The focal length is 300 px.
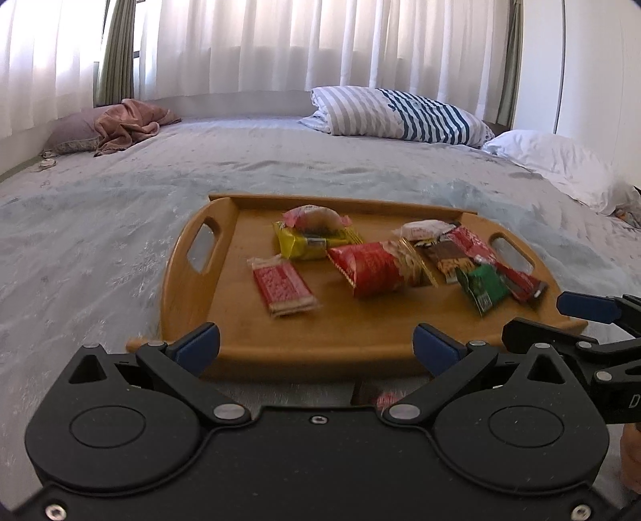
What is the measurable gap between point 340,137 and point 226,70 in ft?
2.751

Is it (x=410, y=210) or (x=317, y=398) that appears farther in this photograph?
(x=410, y=210)

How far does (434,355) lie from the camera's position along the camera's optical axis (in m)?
0.111

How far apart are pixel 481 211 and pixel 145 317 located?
0.465m

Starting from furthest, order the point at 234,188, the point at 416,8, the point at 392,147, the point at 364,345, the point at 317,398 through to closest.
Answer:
the point at 416,8
the point at 392,147
the point at 234,188
the point at 364,345
the point at 317,398

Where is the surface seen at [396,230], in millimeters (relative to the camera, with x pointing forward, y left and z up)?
(345, -90, 25)

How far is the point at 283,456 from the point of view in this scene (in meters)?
0.047

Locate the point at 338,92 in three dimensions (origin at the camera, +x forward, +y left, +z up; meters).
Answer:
(1.155, -0.082, 0.682)

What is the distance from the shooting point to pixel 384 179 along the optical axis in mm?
545

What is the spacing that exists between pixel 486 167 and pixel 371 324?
945mm

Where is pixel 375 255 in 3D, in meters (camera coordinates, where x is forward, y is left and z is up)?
(0.232, -0.044, -0.003)

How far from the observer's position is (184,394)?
6.4cm

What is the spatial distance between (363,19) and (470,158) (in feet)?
3.238

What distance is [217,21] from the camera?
116.4 cm

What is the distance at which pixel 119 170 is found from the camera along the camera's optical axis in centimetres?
56.1

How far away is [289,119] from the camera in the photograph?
4.520ft

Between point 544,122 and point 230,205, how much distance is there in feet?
5.510

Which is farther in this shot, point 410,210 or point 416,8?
point 416,8

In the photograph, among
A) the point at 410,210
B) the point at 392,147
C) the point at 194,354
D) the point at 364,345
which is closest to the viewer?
the point at 194,354

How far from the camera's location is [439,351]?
10.7 centimetres

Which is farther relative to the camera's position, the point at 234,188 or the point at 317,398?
the point at 234,188

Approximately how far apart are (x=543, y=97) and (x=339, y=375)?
1.788 meters

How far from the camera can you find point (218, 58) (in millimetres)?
1280
